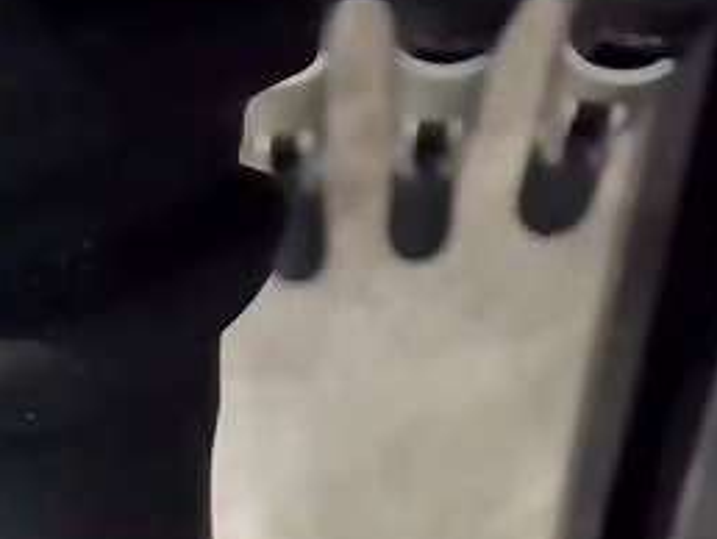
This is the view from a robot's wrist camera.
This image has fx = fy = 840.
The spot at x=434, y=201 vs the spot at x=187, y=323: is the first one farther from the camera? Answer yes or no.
yes
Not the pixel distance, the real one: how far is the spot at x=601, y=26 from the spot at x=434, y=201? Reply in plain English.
2.1 inches
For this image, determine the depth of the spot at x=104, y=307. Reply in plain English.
Roughly 2.4 inches.
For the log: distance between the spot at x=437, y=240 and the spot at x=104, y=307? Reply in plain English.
They're about 5.0 inches apart.
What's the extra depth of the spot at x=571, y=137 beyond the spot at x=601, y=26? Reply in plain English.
About 1.3 inches.
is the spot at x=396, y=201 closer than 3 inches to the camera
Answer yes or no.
no
